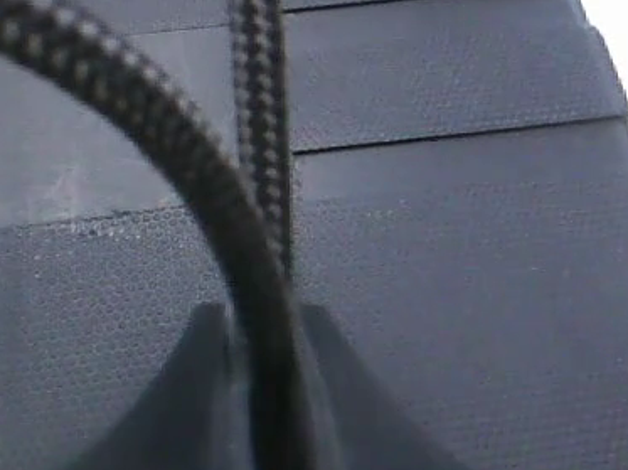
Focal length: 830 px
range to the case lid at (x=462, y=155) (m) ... 0.177
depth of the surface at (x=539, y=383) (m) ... 0.159
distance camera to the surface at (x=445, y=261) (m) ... 0.167
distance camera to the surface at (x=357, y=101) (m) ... 0.180
